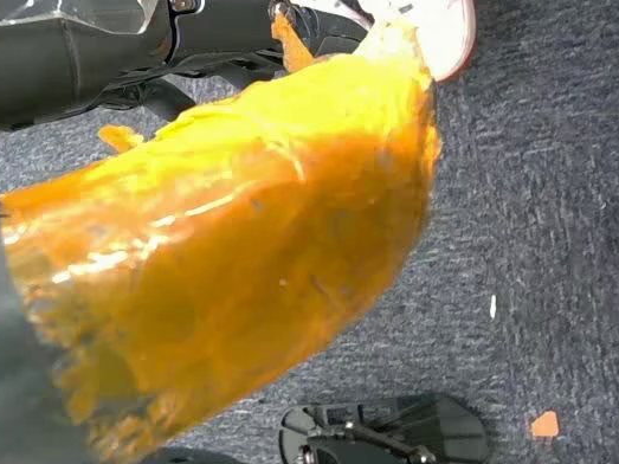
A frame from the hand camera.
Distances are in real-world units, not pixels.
the spot at pixel [598, 107] to the spot at pixel [475, 234] dist: 20.6 centimetres.
the spot at pixel [569, 142] camera depth: 65.5 centimetres.
distance from the spot at pixel [569, 142] to the spot at pixel [543, 163]: 3.7 centimetres.
true distance the spot at pixel [472, 121] to the spot at pixel [482, 201]: 10.8 centimetres.
the spot at pixel [604, 372] depth estimate: 61.0 centimetres.
